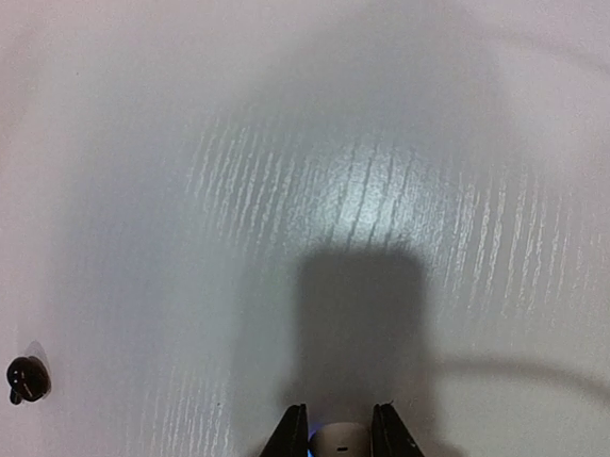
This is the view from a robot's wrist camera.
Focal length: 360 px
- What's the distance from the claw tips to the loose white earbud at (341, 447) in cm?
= 1.0
